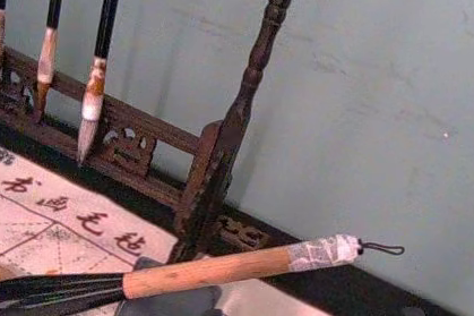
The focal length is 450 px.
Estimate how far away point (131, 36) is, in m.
0.433
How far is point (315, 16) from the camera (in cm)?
37.8
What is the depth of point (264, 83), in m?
0.412
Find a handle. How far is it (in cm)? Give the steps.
Location: (338, 249)
Edge pixels: (123, 288), (359, 246)
Apparent size = √((359 - 123)² + (288 - 246)²) = 240 px
Real size ≈ 11.5 cm
Distance from the camera = focal length × real size / apparent size = 450 × 11.5 / 240 = 21.6 cm
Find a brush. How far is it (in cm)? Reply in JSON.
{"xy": [93, 102], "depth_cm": 30.2}
